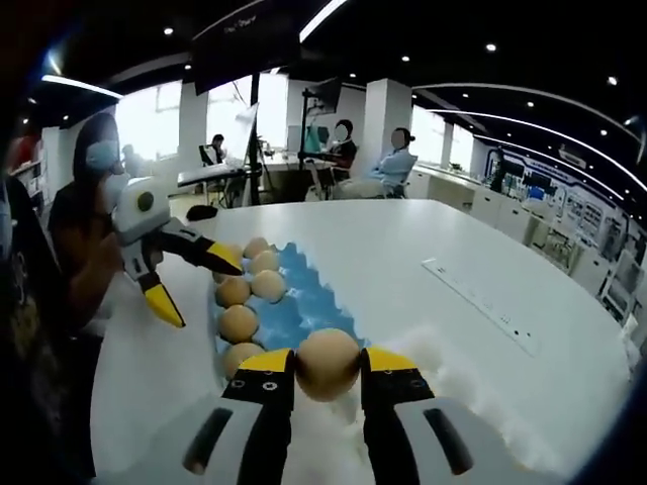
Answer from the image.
Could you estimate how far the round white table at (404, 237) is from the camera?
roughly 520 mm
Out of the thin flat strip at (475, 293) and the spot at pixel (151, 284), which one is the farther away?
the thin flat strip at (475, 293)
Which sits further from the lens, the light-blue moulded egg tray at (303, 303) or the spot at pixel (265, 122)?
the spot at pixel (265, 122)
